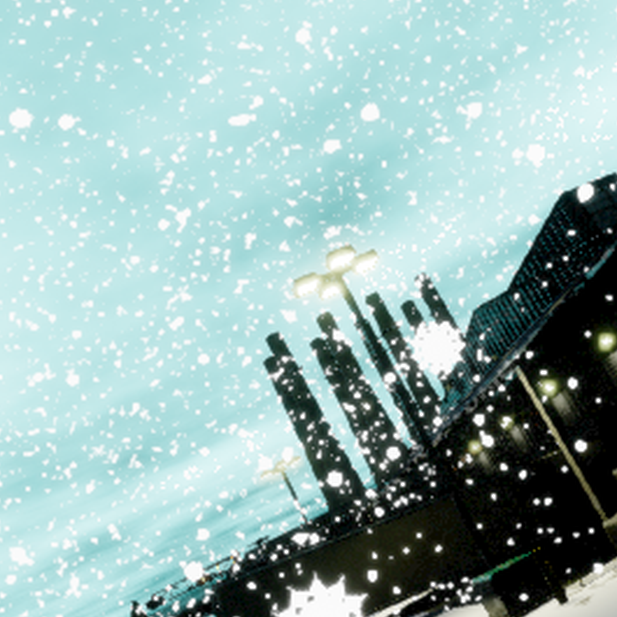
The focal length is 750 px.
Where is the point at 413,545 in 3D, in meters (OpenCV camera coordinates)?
(3.76, 8.38, 25.14)

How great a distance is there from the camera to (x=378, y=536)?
992 inches

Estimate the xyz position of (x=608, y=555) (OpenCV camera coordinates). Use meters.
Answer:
(10.27, 8.43, 23.80)

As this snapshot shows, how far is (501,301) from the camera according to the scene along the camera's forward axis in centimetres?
3106

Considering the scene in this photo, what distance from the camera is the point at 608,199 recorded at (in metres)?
26.0

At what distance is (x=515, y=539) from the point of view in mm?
25551

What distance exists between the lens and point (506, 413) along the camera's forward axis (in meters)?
34.2

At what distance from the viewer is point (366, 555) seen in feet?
81.6

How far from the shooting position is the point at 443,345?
174cm

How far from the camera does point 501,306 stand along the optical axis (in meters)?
31.2

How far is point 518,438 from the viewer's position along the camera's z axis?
1339 inches

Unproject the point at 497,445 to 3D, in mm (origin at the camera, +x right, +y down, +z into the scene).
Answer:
(9668, 7053, 36377)
